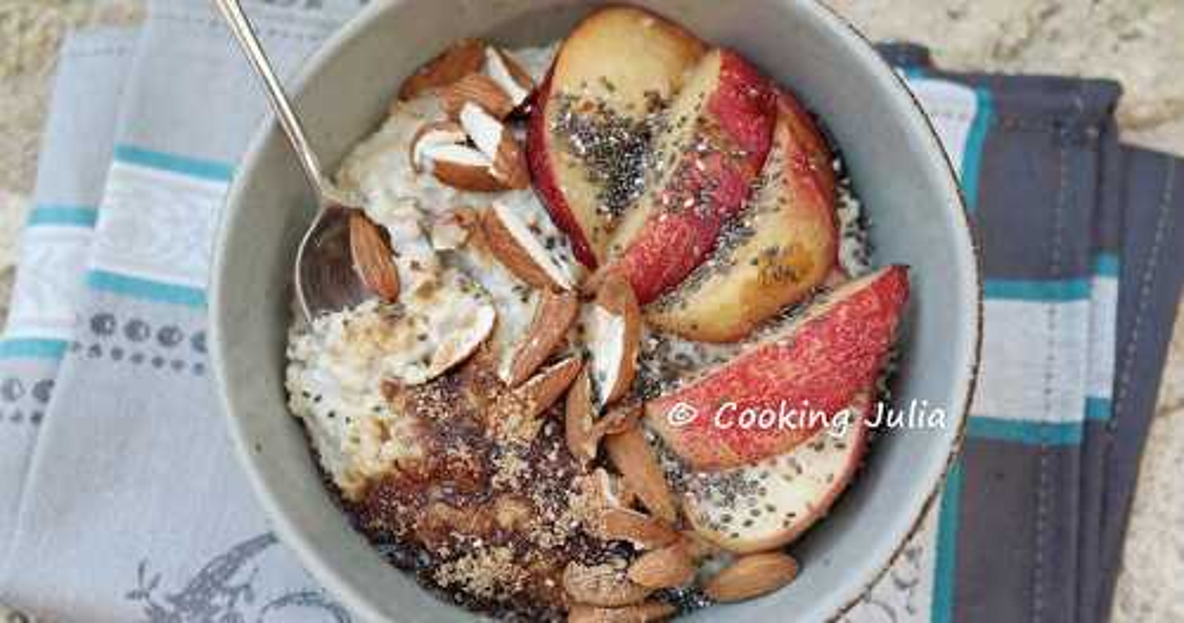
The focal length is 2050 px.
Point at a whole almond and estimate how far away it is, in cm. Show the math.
Position in the image: (631, 318)
Opposite edges: (619, 273), (623, 394)
Span in the image = √((623 − 619)² + (394 − 273)²) = 121 px
Actual span ≈ 2.2 cm
Distance = focal length × actual span / span in the image = 2050 × 2.2 / 121 = 37.3 cm
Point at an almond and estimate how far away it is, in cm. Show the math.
Position in the image: (614, 339)
Opposite edges: (609, 403), (616, 273)
Span in the image = √((616 − 609)² + (403 − 273)²) = 130 px
Actual span ≈ 2.3 cm
Distance = focal length × actual span / span in the image = 2050 × 2.3 / 130 = 36.3 cm
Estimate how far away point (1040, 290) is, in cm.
43.2
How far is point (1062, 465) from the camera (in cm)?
42.5
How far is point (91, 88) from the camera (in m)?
0.446
